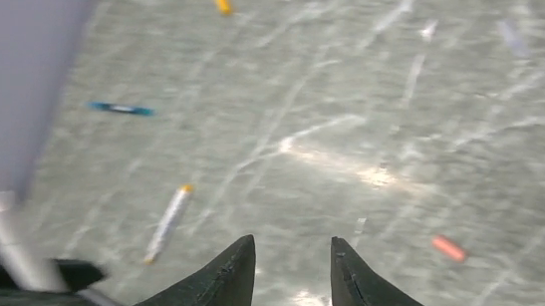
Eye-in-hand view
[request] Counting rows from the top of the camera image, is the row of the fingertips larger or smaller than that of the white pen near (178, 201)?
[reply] larger
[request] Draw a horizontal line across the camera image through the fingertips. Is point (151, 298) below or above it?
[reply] below
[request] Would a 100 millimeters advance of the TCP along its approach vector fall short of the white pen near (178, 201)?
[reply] yes
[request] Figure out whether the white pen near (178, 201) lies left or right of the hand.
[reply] left
